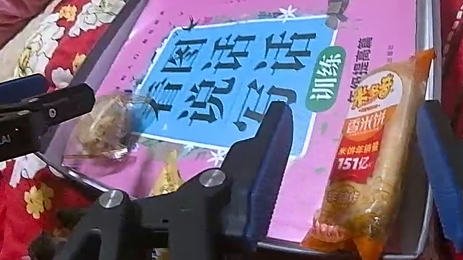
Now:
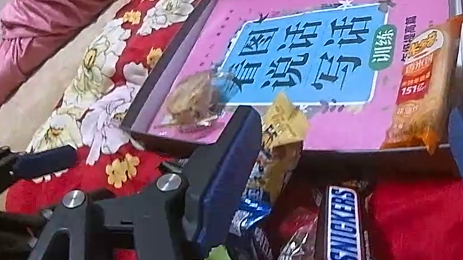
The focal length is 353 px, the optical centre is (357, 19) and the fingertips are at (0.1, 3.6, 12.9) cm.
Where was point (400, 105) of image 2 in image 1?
[335, 185]
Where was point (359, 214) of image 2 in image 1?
out of view
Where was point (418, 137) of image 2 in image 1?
[354, 242]
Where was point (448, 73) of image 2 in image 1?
[404, 145]
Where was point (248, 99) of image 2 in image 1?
[163, 133]
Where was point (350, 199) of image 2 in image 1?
out of view
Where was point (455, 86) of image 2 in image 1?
[412, 169]
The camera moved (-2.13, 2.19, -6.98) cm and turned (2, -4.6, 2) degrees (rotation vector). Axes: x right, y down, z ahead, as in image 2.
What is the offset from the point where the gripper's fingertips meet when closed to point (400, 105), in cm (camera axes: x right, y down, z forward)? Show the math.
In image 1: (335, 185)
Lens distortion: too large to triangulate
Depth: about 19.9 cm
Right of the camera: about 2.5 cm
Down from the camera: about 5.0 cm
Offset = (right, down, depth) - fingertips = (2.5, 5.0, 19.9) - (0.1, 3.6, 12.9) = (2.4, 1.4, 7.0) cm
Between the fingers? no
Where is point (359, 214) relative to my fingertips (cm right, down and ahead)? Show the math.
In image 1: out of view, so can't triangulate
Depth: about 16.4 cm
Right of the camera: about 0.1 cm
Down from the camera: about 10.2 cm
Offset = (right, down, depth) - fingertips = (0.1, 10.2, 16.4) - (0.1, 3.6, 12.9) = (0.0, 6.6, 3.5) cm
Between the fingers? no
